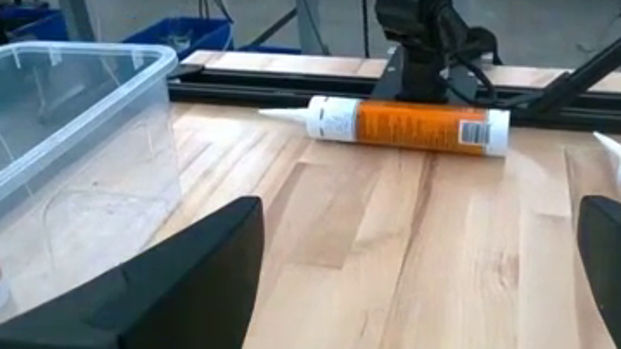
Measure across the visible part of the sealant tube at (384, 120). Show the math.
Actual size ~ 4.5 cm
Opposite edges: (382, 144), (386, 103)
Size in pixels = sqrt((386 - 382)**2 + (144 - 103)**2) = 41 px
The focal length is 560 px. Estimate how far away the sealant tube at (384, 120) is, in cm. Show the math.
Distance = focal length * actual size / size in pixels = 560 * 4.5 / 41 = 61.5 cm
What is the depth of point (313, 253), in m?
0.47
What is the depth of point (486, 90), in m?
0.69
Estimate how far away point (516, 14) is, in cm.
372.5
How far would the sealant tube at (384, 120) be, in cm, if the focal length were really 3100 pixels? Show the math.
Distance = focal length * actual size / size in pixels = 3100 * 4.5 / 41 = 340.2 cm
